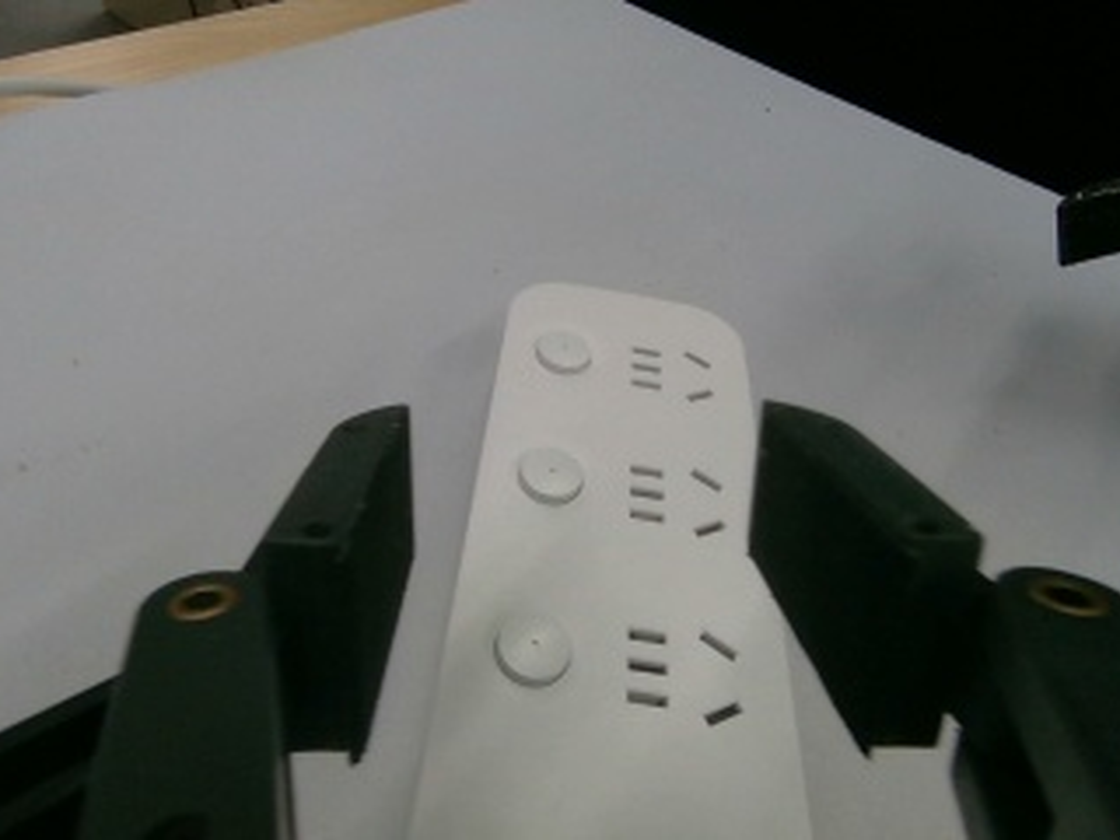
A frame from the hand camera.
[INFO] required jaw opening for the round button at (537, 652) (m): 0.014
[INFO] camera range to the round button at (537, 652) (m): 0.141
